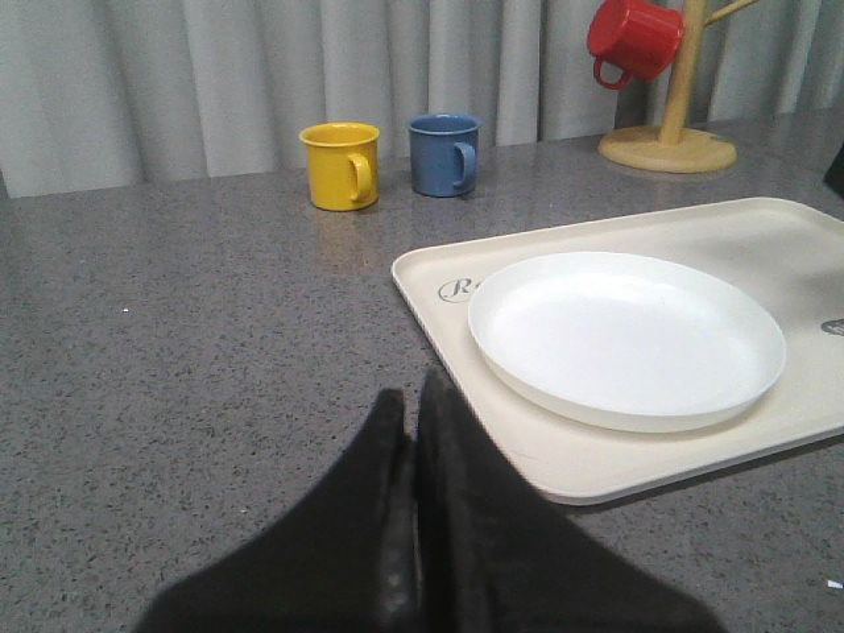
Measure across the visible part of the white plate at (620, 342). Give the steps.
Actual size ≈ 17.7 cm
Edges: (469, 319), (783, 364)
Size in pixels = sqrt((783 - 469)^2 + (364 - 319)^2) = 317 px
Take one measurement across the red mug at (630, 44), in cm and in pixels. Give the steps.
Actual size ≈ 9.0 cm
Edges: (587, 44), (678, 44)
Size in pixels = 678 - 587 = 91 px
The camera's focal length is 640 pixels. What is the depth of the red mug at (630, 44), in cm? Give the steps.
Distance from the camera = focal length * actual size / size in pixels = 640 * 9.0 / 91 = 63.3 cm
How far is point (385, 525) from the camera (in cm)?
7.5
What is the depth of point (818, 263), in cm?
50.1
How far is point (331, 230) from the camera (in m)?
0.587
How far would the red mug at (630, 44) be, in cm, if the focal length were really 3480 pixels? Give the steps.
Distance from the camera = focal length * actual size / size in pixels = 3480 * 9.0 / 91 = 344.2 cm
